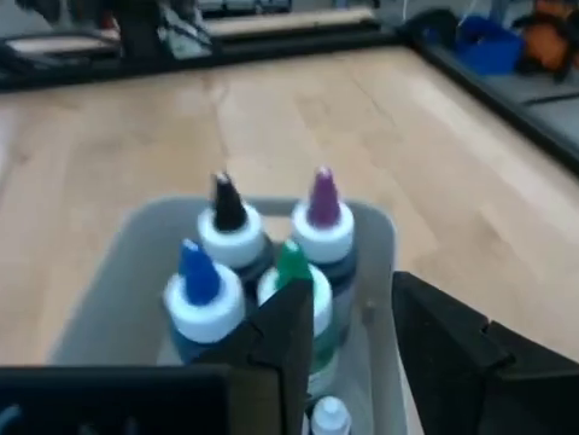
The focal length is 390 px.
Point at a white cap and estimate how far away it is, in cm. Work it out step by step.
Pixel: (331, 417)
Endpoints: (311, 415), (350, 415)
Size in pixels = 350 - 311 = 39 px
Real size ≈ 1.9 cm
Depth = focal length × real size / size in pixels = 390 × 1.9 / 39 = 19.0 cm
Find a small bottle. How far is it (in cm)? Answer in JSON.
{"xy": [205, 291], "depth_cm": 14.3}
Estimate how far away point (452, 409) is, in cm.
7.1
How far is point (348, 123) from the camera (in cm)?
42.2
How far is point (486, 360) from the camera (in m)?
0.061
